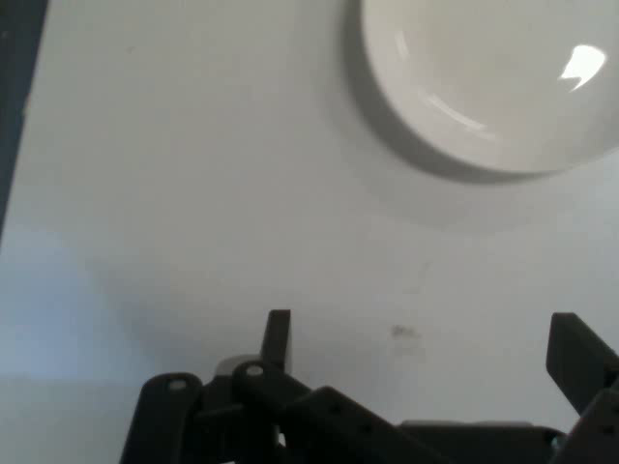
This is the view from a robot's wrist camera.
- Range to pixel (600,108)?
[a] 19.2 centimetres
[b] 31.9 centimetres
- [b] 31.9 centimetres
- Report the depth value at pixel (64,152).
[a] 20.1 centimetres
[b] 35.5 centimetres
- [b] 35.5 centimetres
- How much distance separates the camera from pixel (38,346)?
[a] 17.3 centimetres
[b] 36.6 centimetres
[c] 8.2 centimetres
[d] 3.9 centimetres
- [b] 36.6 centimetres
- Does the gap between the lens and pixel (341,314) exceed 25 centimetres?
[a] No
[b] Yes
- [b] Yes
